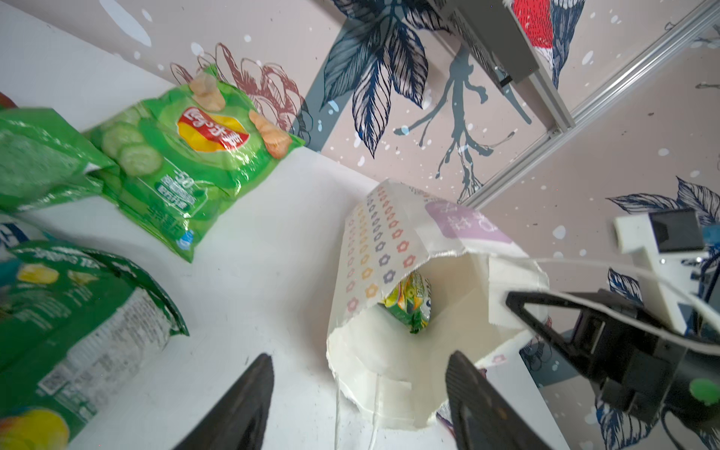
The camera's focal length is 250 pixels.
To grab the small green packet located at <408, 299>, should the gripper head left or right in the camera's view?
right

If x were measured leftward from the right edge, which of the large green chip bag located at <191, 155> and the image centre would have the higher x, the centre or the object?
the object

